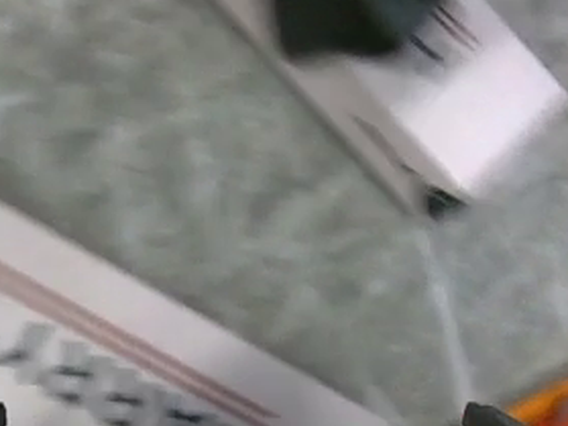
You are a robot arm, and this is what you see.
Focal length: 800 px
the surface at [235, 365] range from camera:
22.8 centimeters.
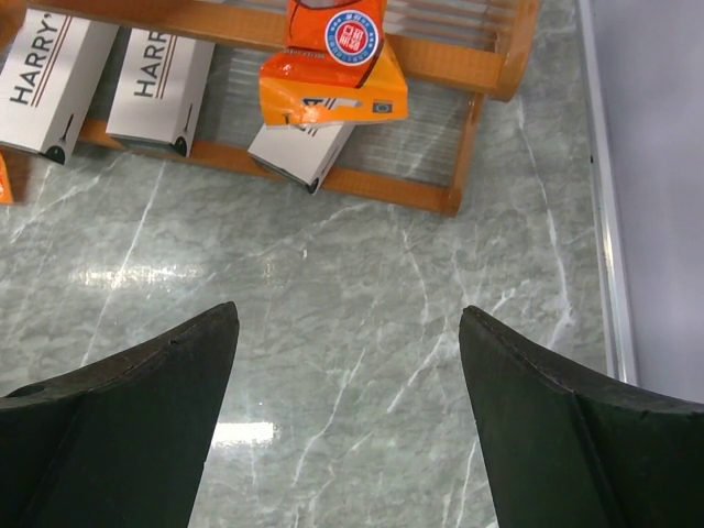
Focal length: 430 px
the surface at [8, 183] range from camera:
39.3 centimeters.
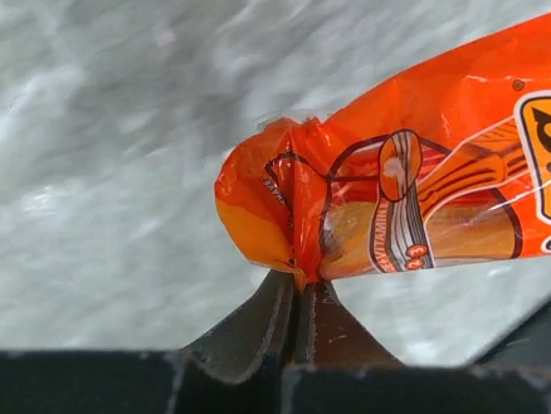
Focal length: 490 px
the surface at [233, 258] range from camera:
24.2 centimeters.
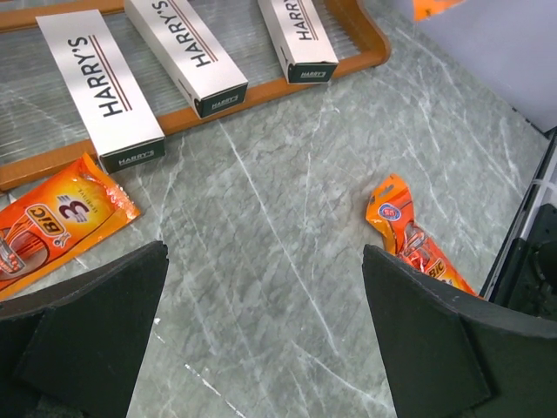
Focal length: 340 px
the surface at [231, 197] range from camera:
36.3 centimeters.
